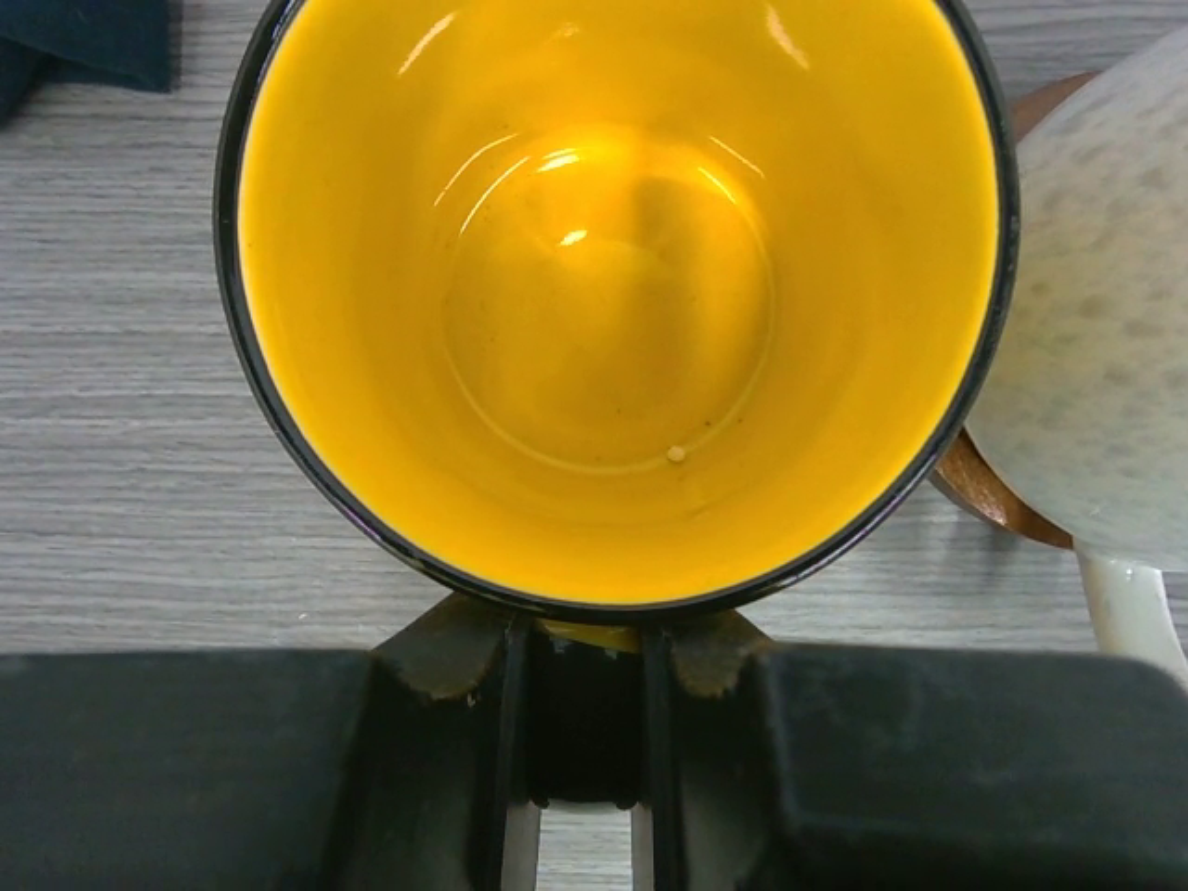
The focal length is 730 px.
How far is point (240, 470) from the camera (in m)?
0.18
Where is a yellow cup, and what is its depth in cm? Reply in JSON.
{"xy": [617, 292], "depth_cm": 13.7}
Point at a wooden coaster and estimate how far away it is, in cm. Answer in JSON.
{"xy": [962, 474], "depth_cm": 16.5}
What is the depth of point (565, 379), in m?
0.14
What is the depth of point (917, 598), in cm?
17.9
